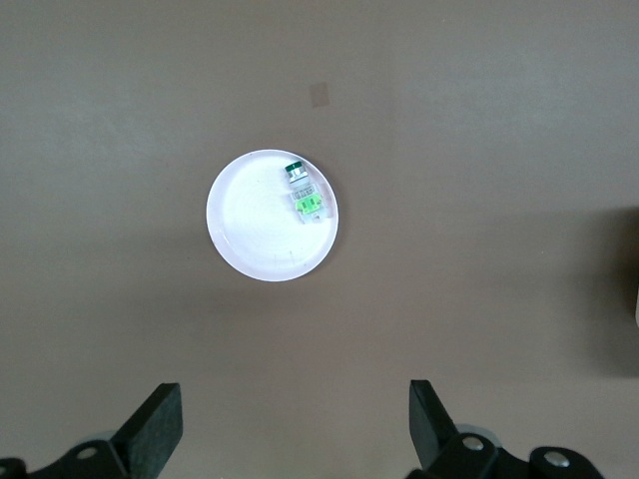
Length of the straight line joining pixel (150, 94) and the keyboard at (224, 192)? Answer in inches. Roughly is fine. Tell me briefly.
I can't tell, because I don't see any keyboard.

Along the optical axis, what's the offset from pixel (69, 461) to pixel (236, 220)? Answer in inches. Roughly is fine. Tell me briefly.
Around 18 inches deeper.

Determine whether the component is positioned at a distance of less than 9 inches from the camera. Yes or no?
no

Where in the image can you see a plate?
(251, 225)

